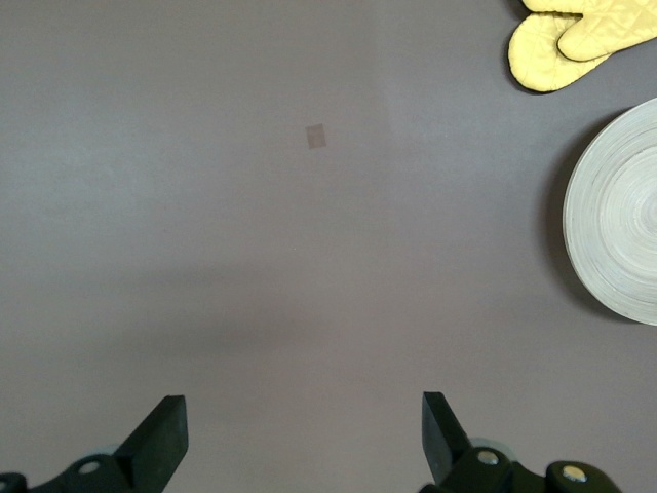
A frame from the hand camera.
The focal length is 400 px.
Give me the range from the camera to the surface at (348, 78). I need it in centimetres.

53.1 cm.

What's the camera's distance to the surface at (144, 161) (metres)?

0.554 m.

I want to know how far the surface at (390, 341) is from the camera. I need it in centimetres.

57.6 cm.

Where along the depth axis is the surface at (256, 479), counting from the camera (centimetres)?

61.4 cm.

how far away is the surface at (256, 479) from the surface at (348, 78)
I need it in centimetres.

60.8 cm.

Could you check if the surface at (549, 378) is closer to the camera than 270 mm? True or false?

False.

